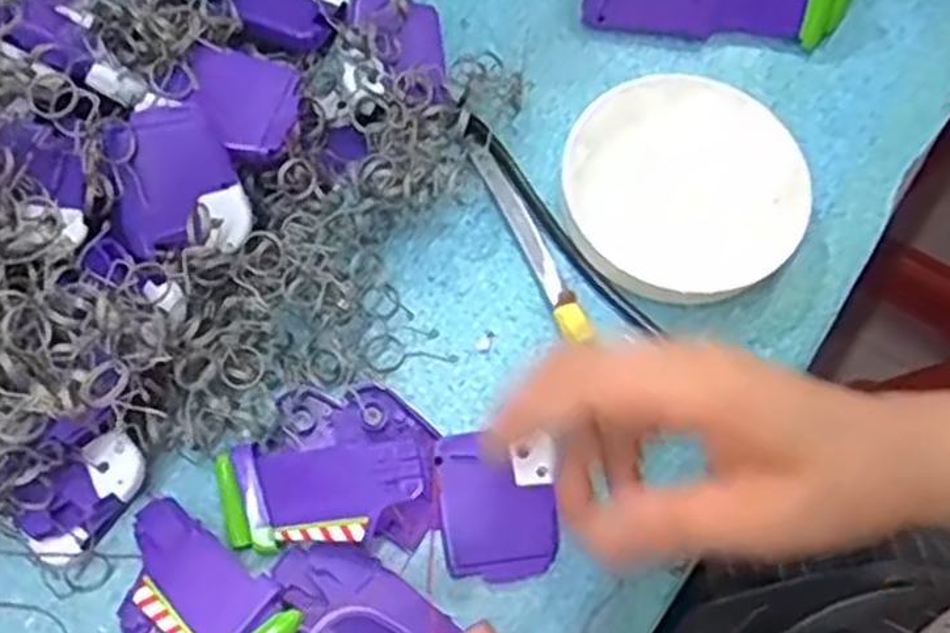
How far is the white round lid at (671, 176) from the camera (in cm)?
40.8
